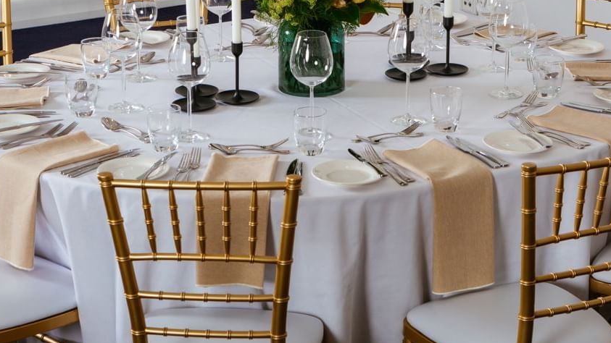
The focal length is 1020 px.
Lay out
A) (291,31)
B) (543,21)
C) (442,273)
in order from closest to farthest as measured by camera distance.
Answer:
1. (442,273)
2. (291,31)
3. (543,21)

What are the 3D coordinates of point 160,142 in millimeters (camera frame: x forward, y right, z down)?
(2499, -355, -72)

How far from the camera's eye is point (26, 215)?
7.86 ft

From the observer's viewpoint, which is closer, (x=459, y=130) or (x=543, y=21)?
(x=459, y=130)

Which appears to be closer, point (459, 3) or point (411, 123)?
point (411, 123)

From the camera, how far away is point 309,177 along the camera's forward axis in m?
2.34

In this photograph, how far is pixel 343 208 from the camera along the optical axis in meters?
2.25

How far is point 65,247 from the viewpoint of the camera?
2.48m

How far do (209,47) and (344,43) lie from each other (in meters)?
0.48

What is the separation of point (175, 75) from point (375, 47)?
0.70 meters

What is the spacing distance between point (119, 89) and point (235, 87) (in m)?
0.34

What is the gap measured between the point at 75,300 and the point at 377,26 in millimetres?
1659

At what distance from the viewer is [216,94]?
9.53 ft

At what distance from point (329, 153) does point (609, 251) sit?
0.78 m

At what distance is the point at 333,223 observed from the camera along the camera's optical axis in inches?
88.9

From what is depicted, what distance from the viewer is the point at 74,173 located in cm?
236

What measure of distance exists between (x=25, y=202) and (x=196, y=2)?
27.7 inches

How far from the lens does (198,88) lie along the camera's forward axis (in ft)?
9.55

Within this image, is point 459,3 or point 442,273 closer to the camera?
point 442,273

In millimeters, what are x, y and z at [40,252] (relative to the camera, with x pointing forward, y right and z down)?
(2583, -671, 206)

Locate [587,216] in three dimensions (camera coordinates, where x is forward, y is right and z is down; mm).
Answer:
(2526, 697, 112)

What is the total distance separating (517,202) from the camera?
2423 millimetres

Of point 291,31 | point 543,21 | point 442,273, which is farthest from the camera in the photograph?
point 543,21
